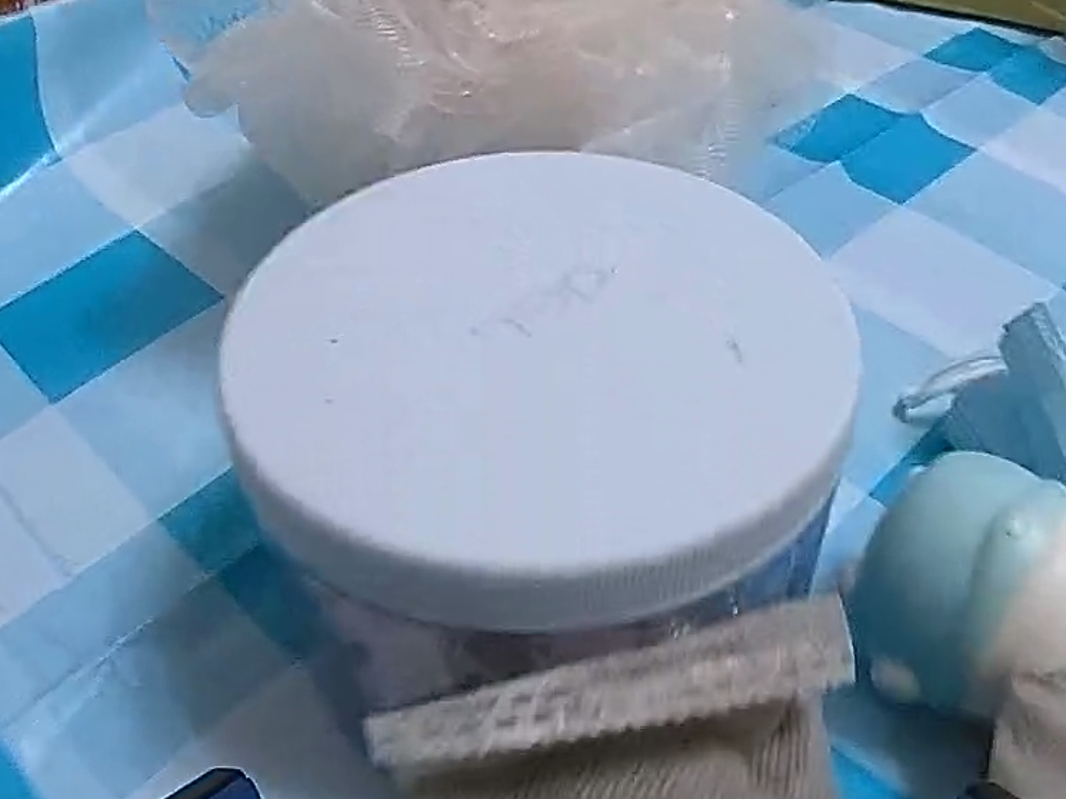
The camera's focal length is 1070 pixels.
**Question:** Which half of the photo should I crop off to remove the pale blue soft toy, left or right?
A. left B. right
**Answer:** B

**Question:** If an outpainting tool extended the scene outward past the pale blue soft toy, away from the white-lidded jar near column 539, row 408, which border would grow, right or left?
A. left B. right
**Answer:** B

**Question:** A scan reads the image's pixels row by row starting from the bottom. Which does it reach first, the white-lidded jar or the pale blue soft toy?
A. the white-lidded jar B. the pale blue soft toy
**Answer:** B

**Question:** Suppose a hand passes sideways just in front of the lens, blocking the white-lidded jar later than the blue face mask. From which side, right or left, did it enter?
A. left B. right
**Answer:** B

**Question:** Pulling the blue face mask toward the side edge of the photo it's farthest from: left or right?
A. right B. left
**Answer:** B

